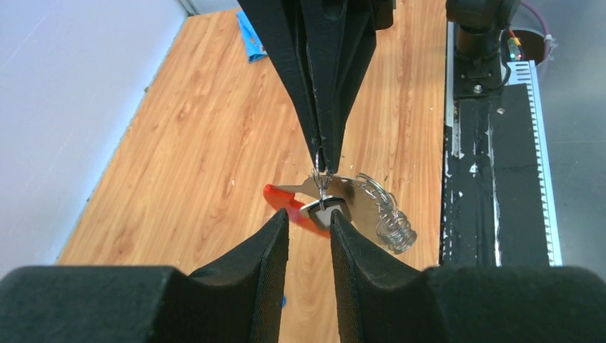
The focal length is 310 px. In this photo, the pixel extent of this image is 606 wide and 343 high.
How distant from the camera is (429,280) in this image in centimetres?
3.4

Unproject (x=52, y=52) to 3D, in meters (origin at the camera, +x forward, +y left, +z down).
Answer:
(0.617, 0.518, -0.247)

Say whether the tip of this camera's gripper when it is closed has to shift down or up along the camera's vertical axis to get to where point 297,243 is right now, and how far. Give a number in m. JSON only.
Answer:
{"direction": "down", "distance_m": 0.087}

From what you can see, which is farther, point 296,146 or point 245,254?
point 296,146

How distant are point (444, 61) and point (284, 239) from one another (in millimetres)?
540

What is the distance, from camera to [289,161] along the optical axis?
55.0 centimetres

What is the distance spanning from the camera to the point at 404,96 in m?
0.537

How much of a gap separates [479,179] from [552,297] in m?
0.454

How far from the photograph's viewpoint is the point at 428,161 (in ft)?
1.539

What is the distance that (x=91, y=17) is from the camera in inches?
26.84

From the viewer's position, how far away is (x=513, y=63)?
500 millimetres

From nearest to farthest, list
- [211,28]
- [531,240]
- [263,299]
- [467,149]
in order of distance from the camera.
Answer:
[263,299] < [531,240] < [467,149] < [211,28]

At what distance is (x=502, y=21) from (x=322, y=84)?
441 mm

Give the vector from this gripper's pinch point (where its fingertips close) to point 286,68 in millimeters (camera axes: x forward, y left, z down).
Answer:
(-18, 9, -63)

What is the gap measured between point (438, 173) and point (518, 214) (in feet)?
0.371

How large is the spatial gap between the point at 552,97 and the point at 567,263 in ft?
0.810

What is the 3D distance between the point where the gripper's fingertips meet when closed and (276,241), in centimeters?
4.8

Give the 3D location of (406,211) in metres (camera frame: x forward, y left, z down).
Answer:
(0.444, -0.142, 0.054)

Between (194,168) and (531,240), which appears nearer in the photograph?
(531,240)

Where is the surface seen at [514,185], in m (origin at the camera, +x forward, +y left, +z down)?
(0.413, -0.278, 0.015)

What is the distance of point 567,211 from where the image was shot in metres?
0.380

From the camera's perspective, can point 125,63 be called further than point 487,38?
Yes

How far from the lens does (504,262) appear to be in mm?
376

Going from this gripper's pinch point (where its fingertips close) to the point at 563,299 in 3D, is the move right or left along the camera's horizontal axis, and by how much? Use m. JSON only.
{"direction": "right", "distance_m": 0.027}

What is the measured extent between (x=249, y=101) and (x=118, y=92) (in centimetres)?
35.7

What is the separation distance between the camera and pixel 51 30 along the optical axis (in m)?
0.614

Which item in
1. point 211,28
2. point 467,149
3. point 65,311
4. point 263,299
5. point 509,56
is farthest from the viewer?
point 211,28
